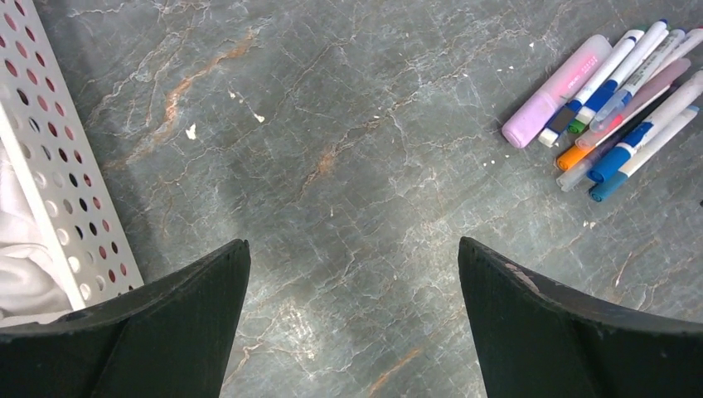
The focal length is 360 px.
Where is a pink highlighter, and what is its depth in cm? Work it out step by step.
Pixel: (555, 91)
Edge pixels: (547, 80), (567, 99)
Apparent size = √((567 − 547)² + (99 − 80)²) = 28 px
Actual size ≈ 2.2 cm
Depth = focal length × actual size / apparent size = 360 × 2.2 / 28 = 28.3 cm
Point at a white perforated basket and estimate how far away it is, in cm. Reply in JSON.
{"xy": [58, 166], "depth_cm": 19.1}
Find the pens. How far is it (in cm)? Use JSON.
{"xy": [618, 108], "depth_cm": 27.6}
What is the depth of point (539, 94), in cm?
27.6
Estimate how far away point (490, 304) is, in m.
0.11
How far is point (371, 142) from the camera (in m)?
0.27
